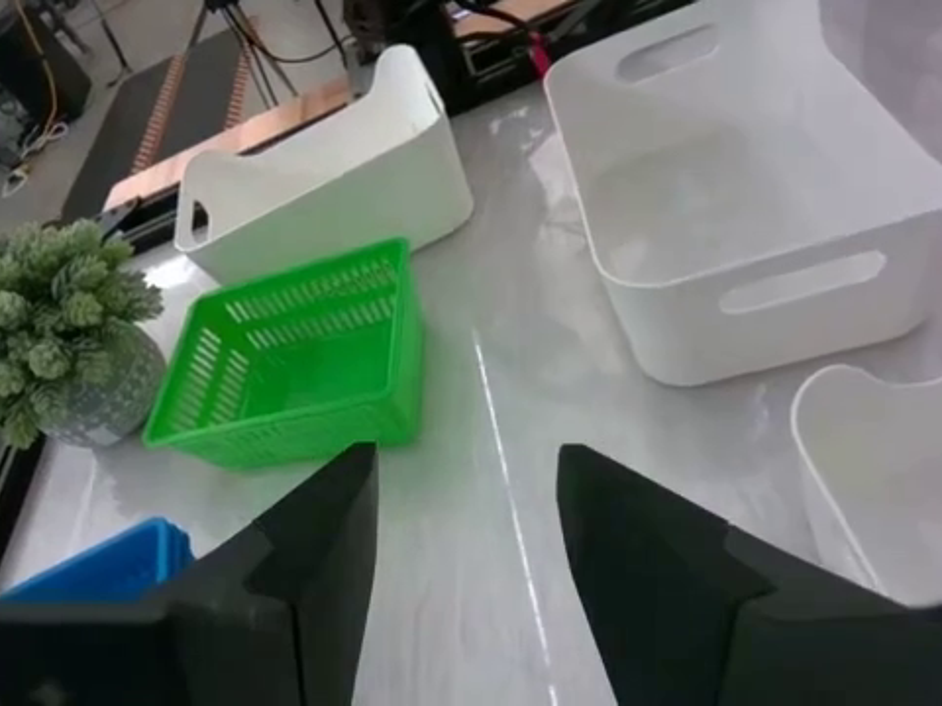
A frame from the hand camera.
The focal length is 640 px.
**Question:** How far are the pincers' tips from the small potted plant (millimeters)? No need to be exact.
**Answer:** My estimate: 331 mm.

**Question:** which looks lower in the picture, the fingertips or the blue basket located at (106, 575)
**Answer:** In the picture, the blue basket located at (106, 575) appears lower than the fingertips.

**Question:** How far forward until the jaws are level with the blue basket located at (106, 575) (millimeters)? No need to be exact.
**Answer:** 144 mm in the pointing direction.

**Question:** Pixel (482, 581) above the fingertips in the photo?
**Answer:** No.

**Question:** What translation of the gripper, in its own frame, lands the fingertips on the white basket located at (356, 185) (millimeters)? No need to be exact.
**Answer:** It needs 45 mm to the left, 23 mm up and 304 mm forward.

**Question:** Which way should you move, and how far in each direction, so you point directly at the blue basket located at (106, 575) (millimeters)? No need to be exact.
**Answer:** Just 152 mm to the left and 139 mm down.

